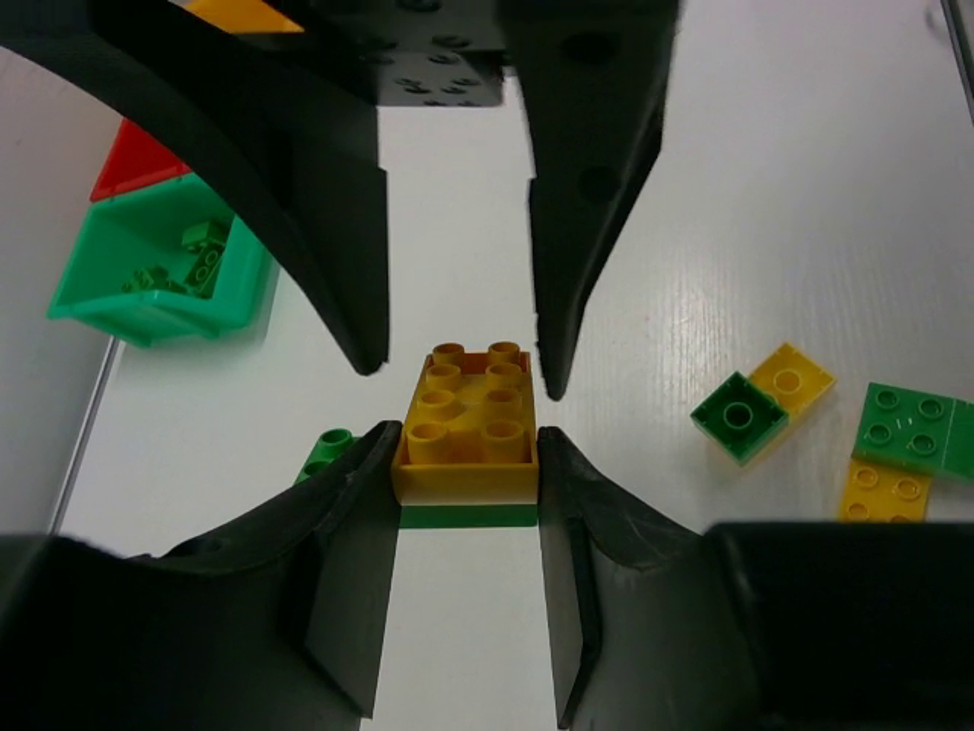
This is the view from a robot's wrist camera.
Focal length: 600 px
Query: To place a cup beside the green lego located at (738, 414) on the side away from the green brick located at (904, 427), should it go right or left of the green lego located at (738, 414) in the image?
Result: left
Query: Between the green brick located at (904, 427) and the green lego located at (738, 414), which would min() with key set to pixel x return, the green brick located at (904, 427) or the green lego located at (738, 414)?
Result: the green lego
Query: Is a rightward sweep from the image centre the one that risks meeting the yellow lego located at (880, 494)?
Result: yes
